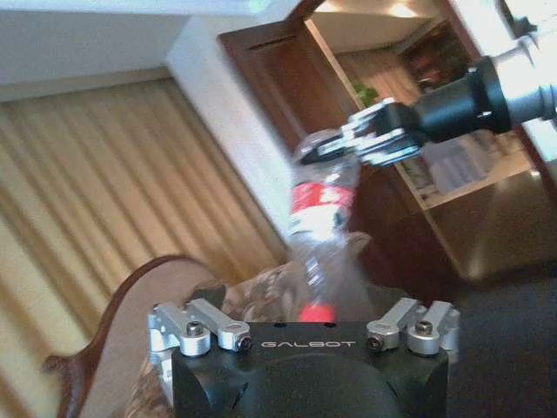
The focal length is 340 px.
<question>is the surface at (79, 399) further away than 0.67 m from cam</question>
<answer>Yes</answer>
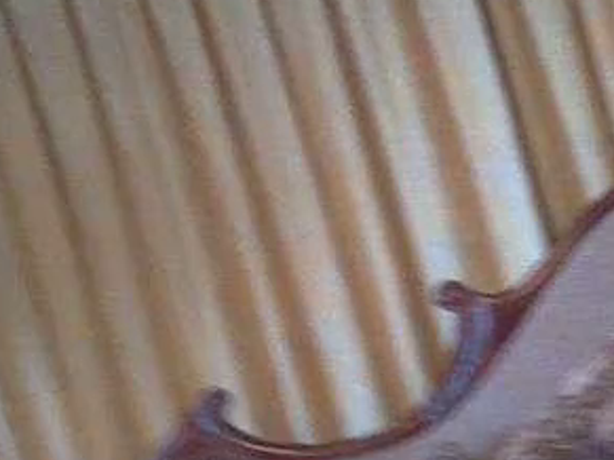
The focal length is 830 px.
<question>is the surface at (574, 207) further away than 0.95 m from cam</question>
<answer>Yes</answer>
